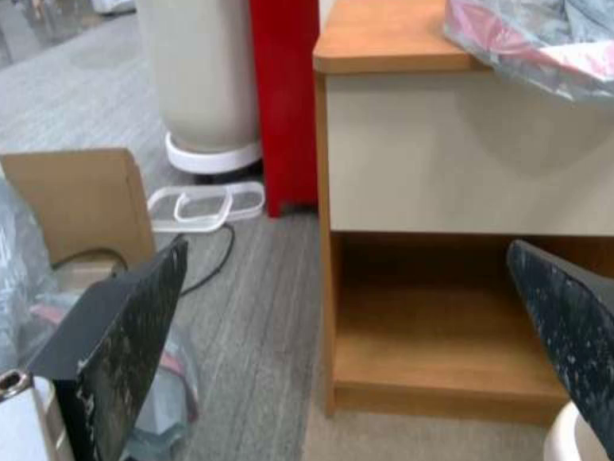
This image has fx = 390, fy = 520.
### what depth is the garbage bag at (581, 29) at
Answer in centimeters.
33.9 centimeters

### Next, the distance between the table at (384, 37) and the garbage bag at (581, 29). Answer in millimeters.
187 millimeters

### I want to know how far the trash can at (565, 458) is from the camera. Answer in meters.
0.276 meters

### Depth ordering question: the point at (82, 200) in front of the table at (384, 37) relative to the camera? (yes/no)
no

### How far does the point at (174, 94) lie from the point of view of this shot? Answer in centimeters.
105.3 centimeters

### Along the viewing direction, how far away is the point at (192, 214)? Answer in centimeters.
108.2 centimeters

